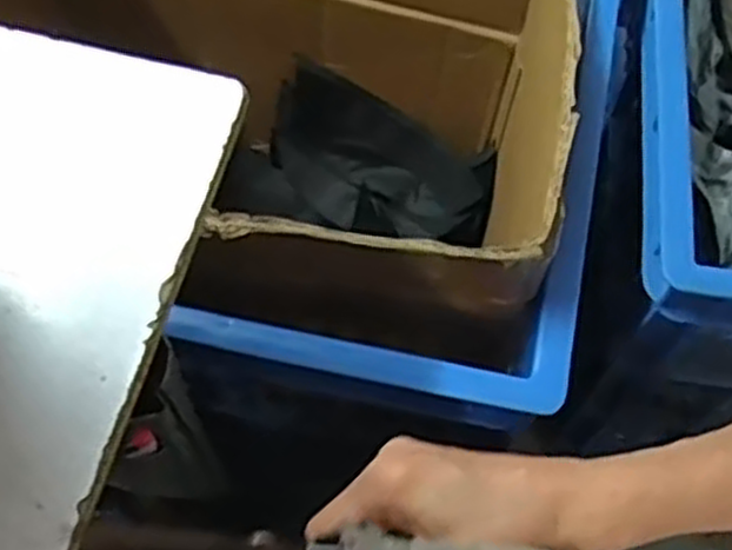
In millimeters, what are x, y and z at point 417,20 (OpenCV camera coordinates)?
(51, -252, 897)

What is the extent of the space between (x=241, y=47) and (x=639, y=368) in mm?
524

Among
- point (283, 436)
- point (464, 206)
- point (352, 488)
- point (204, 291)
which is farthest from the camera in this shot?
point (464, 206)

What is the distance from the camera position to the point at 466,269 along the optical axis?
576 millimetres

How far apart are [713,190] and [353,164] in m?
0.42

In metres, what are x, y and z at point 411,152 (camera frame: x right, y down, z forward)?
(0.051, -0.138, 1.014)

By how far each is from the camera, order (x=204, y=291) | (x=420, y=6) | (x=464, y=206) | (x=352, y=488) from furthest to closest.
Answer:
(x=464, y=206), (x=420, y=6), (x=204, y=291), (x=352, y=488)

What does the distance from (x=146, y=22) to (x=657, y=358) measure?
607 millimetres

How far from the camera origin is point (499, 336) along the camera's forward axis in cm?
67.8

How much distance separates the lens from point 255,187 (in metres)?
1.04

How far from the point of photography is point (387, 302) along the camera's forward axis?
2.150 ft

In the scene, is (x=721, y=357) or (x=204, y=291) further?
(x=721, y=357)

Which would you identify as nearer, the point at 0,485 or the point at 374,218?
the point at 0,485

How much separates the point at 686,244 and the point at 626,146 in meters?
0.25

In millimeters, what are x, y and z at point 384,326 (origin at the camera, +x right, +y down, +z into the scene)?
(14, 39, 684)

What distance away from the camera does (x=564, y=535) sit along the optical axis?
0.33m

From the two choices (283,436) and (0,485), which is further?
(283,436)

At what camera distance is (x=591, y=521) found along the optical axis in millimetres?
335

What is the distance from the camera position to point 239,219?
573 mm

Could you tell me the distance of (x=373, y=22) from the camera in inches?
35.96

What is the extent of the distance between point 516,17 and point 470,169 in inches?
7.69

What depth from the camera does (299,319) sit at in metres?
0.69

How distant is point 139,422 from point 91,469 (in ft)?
0.61
